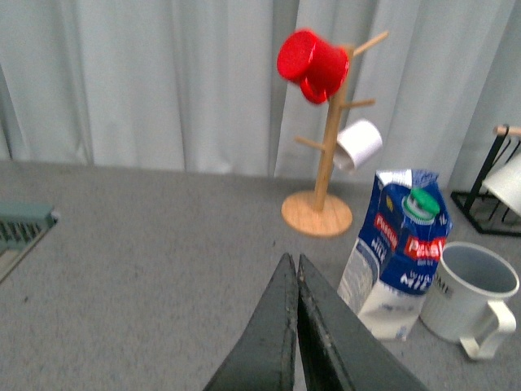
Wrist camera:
Query: What are the coordinates, in centimeters, of the wooden mug tree in a camera-centered frame with axes x right, y down, z forward?
Result: (10.5, 2.3, 59.2)
Query: Camera-frame coordinates of the cup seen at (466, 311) (x right, y down, z forward), in centimeters?
Result: (23.2, 12.5, 36.3)
Query: What are the coordinates, in centimeters, of the red mug in a camera-centered frame with axes x right, y down, z forward?
Result: (6.1, -16.6, 39.0)
